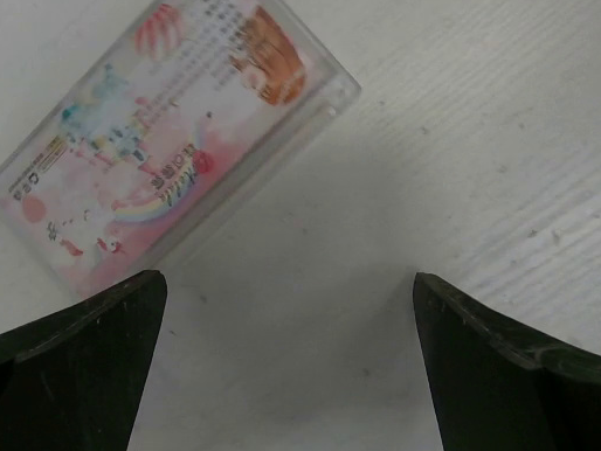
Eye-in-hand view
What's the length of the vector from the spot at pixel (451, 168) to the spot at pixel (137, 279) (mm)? Best guess: 103 mm.
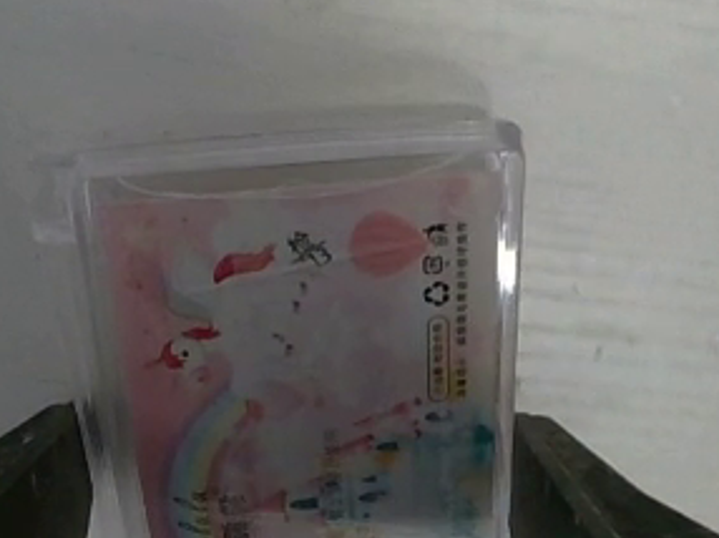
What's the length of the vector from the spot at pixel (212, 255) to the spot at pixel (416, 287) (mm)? Best guess: 26 mm.
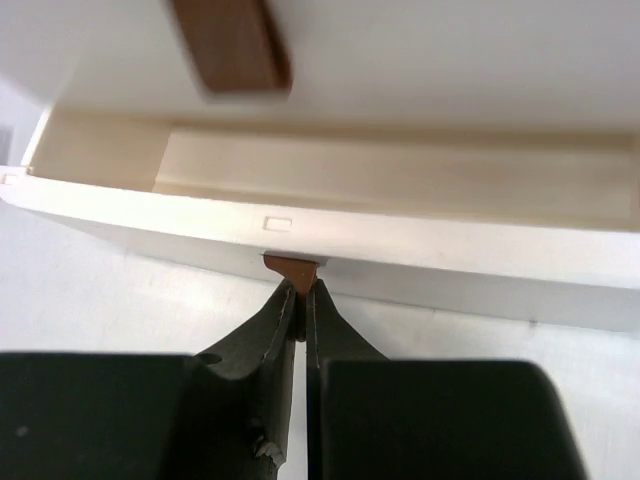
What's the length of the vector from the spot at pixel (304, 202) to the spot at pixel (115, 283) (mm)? Best guess: 120 mm.
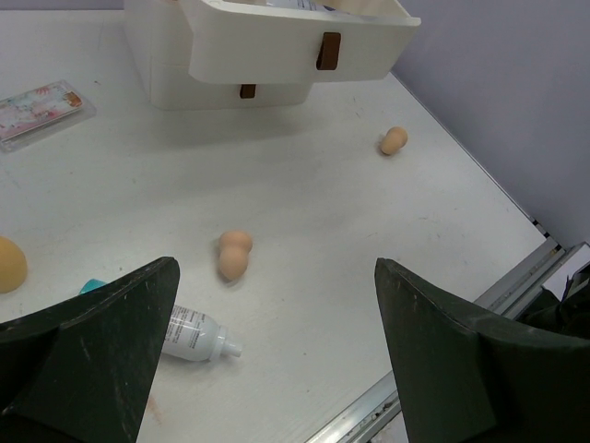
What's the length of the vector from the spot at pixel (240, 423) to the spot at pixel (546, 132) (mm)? Best guess: 711 mm.
